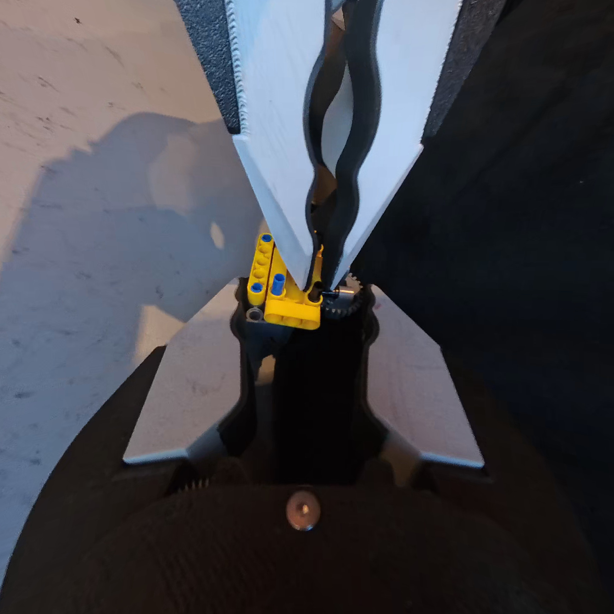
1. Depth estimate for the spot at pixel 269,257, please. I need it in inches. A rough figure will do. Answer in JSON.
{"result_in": 5}
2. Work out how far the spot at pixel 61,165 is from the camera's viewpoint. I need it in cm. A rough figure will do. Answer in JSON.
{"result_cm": 14}
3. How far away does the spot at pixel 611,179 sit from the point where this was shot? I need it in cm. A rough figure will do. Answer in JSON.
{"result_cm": 10}
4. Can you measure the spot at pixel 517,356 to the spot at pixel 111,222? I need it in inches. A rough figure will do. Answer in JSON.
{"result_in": 7}
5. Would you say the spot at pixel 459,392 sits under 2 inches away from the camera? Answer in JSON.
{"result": false}
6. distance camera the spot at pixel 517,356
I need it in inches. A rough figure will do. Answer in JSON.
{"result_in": 4}
